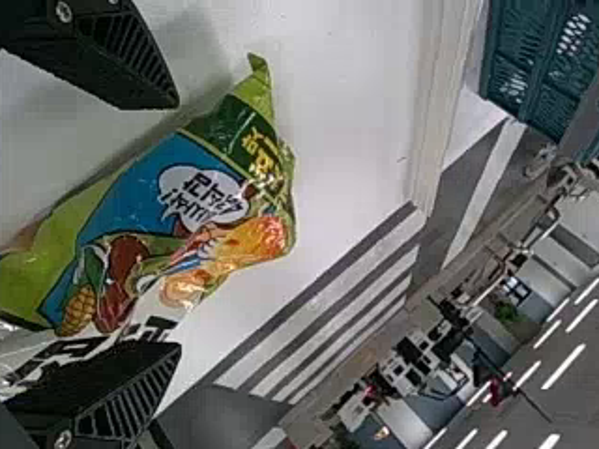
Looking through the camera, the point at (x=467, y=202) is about 4.38 m away.
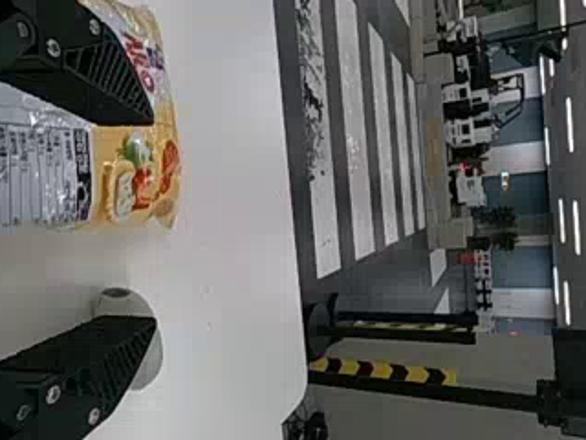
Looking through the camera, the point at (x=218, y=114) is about 0.47 m away.
